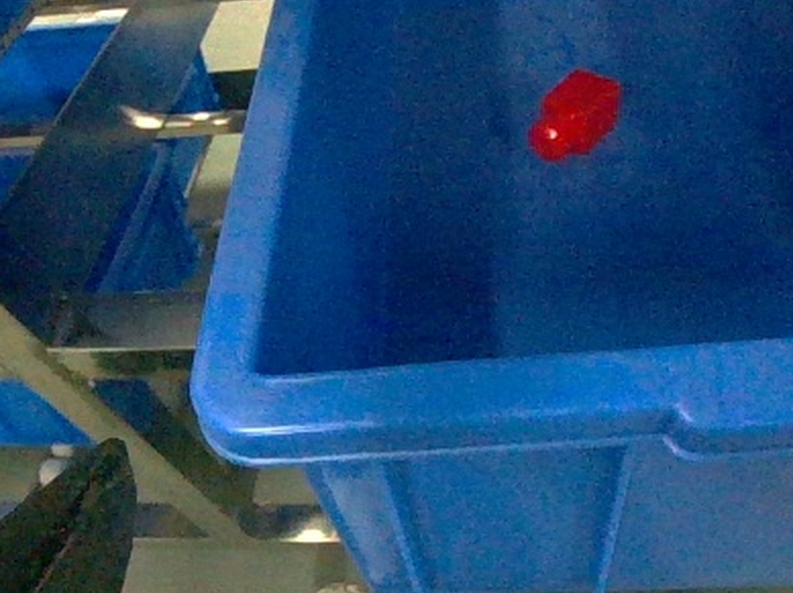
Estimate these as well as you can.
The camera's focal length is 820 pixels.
Along the gripper's forward direction, how far do the fingertips have left to the small red block, in mm?
Answer:
403
I need to center on the small red block. Shift left or right?
Answer:
right
